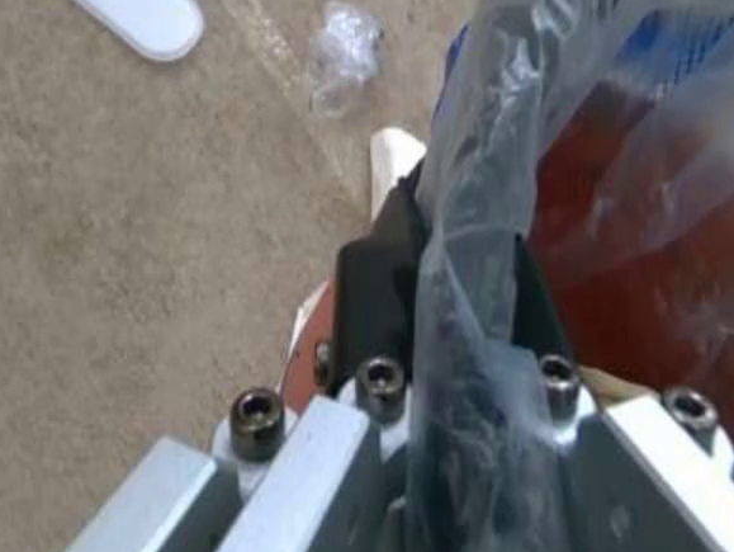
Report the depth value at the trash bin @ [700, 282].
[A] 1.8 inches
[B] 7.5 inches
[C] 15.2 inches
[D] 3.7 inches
B

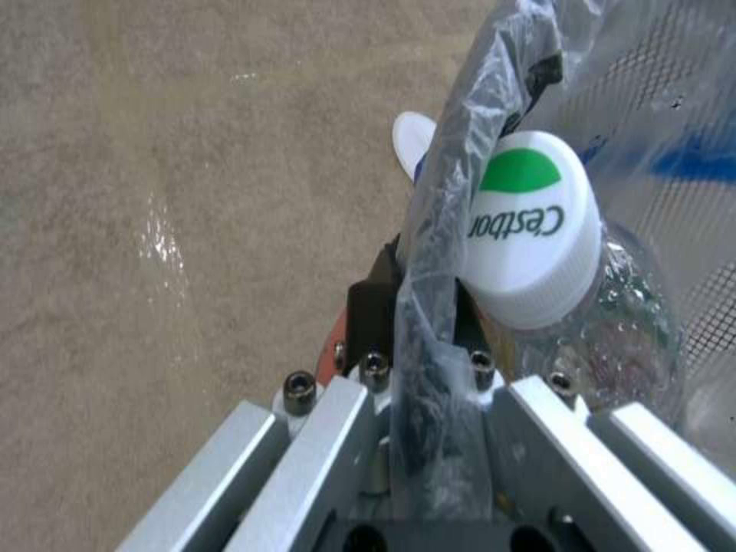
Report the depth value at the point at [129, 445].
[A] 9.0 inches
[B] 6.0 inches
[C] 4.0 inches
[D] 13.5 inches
D

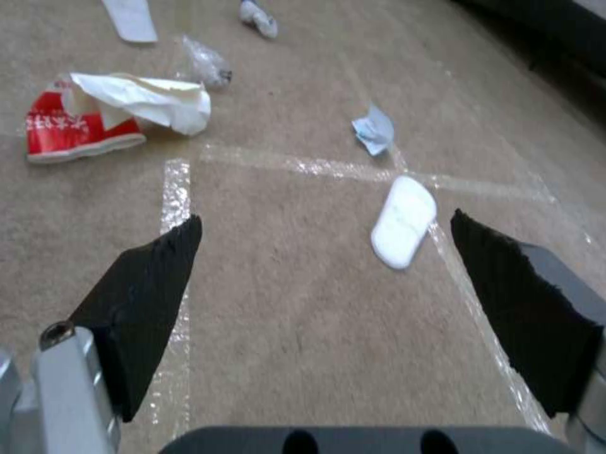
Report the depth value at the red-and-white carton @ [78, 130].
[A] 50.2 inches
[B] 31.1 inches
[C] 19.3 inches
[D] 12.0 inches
C

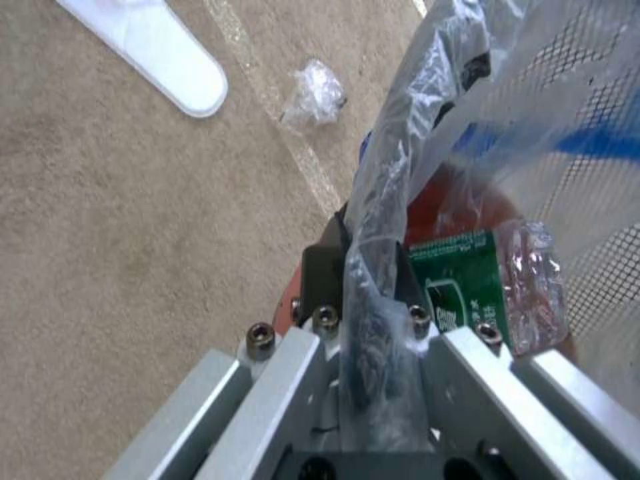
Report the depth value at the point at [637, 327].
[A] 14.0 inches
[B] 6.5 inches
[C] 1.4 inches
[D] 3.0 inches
B

